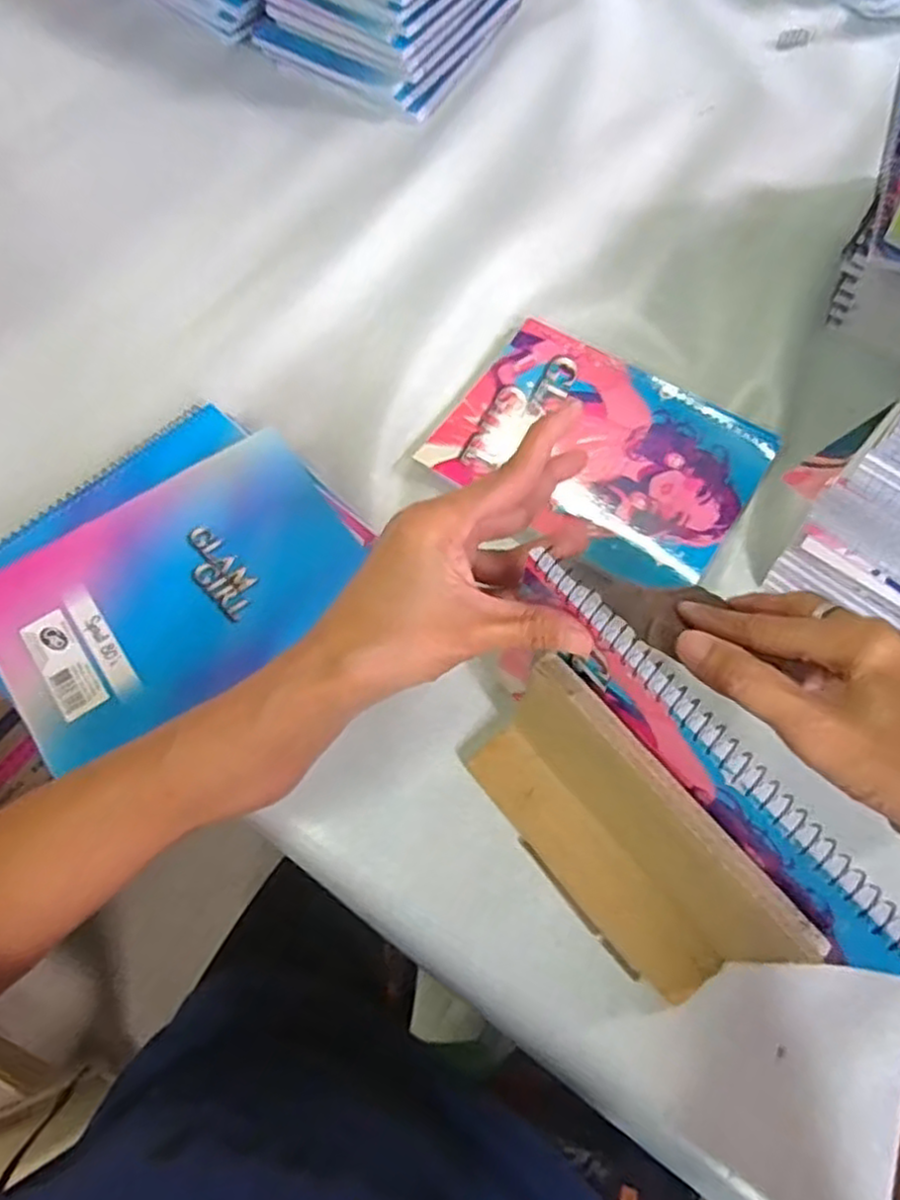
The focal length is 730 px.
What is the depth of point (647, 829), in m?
0.31
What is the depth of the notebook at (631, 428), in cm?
48.6
